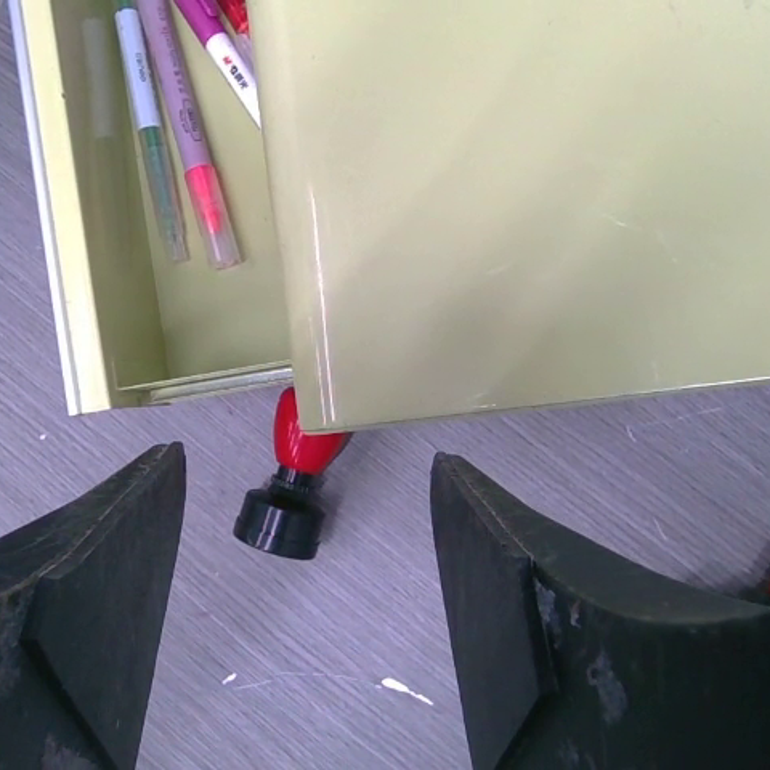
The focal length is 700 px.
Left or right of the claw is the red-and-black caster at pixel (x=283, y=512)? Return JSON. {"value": "left"}
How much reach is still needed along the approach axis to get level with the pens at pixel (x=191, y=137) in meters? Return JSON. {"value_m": 0.163}
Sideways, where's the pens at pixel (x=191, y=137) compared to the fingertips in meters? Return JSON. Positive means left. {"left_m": 0.046}
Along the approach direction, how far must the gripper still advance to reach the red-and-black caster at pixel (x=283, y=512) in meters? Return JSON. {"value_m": 0.073}
